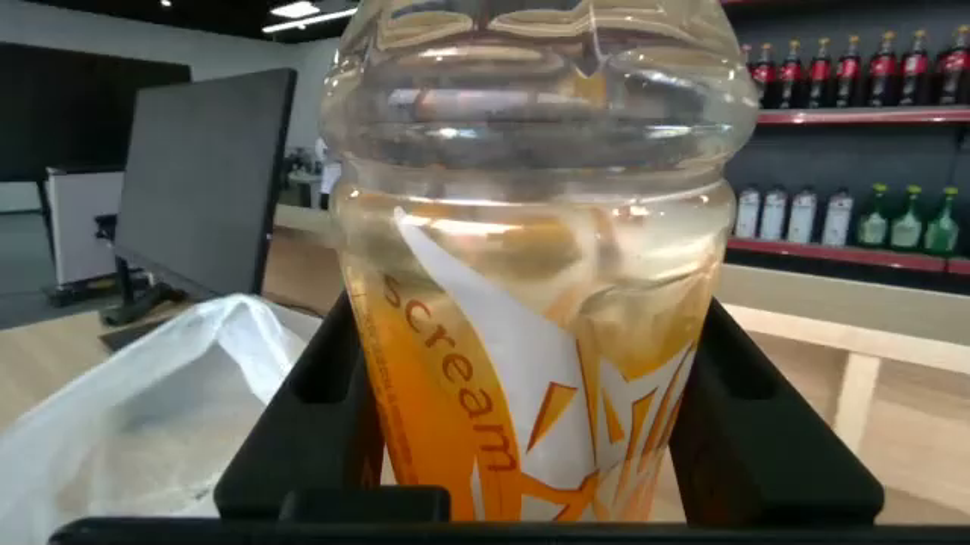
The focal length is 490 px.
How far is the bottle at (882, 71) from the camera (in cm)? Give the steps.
Actual size ≈ 20.8 cm
Opposite edges: (881, 107), (885, 33)
Size in the image = √((885 − 881)² + (107 − 33)²) = 74 px
Depth = focal length × actual size / size in the image = 490 × 20.8 / 74 = 137.7 cm
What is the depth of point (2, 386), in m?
0.628
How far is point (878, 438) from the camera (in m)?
0.407
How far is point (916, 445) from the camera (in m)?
0.391
